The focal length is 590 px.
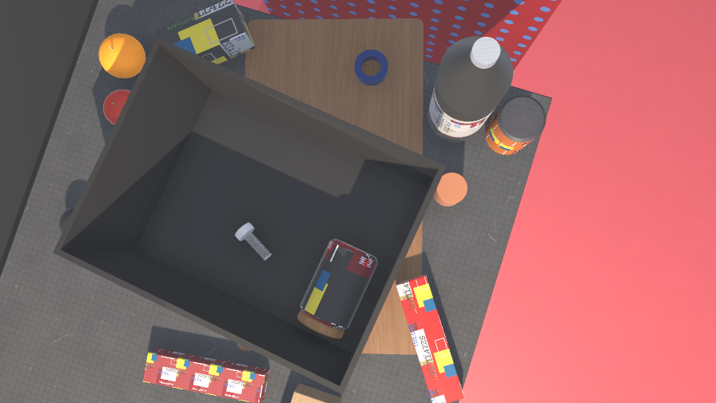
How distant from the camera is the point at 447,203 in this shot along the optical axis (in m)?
0.873

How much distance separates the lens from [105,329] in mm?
948

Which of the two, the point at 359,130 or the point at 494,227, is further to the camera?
the point at 494,227

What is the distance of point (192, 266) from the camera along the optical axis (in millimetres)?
945

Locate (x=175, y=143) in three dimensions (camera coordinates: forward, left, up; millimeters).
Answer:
(921, 285, 90)

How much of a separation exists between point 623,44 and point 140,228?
1604 millimetres

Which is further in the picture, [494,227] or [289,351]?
[494,227]

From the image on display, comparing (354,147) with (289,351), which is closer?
(289,351)

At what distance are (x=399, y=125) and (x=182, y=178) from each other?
14.18 inches

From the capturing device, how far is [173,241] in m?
0.950

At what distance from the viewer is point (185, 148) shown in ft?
3.150

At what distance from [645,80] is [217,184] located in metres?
1.489

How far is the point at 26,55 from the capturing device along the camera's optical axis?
0.979 meters

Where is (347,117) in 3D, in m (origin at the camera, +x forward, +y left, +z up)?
(0.950, 0.017, 0.134)

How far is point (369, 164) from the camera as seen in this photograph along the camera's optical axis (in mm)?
940

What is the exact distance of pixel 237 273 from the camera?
0.940 m

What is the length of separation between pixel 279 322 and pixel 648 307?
136.2 cm
